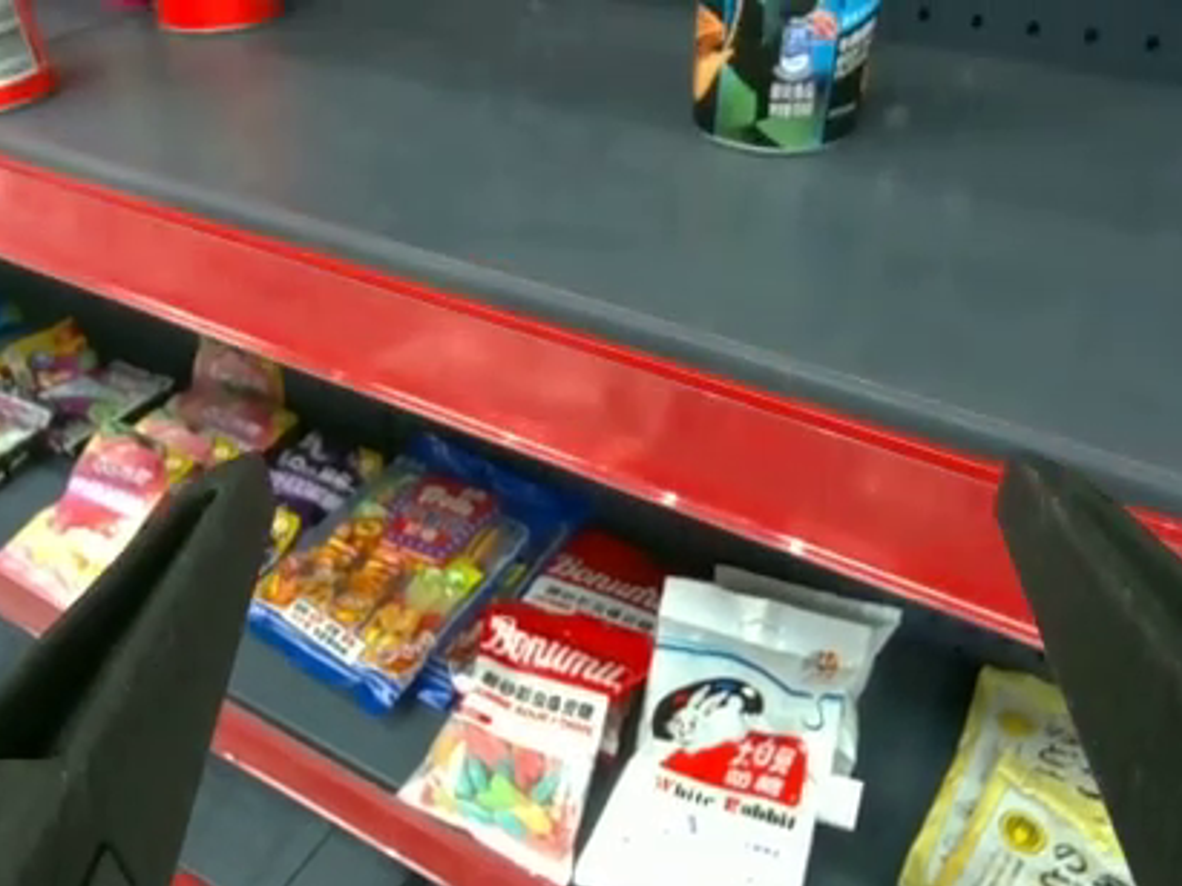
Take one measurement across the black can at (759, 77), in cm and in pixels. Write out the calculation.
True size ≈ 6.7 cm
Endpoints: (691, 77), (867, 77)
Size in the image = 867 - 691 = 176 px
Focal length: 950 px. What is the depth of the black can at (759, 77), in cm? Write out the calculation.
Depth = focal length · true size / size in the image = 950 · 6.7 / 176 = 36.2 cm
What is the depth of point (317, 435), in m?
0.897
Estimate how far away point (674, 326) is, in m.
0.269
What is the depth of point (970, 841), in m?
0.582
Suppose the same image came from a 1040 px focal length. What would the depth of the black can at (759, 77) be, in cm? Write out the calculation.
Depth = focal length · true size / size in the image = 1040 · 6.7 / 176 = 39.6 cm
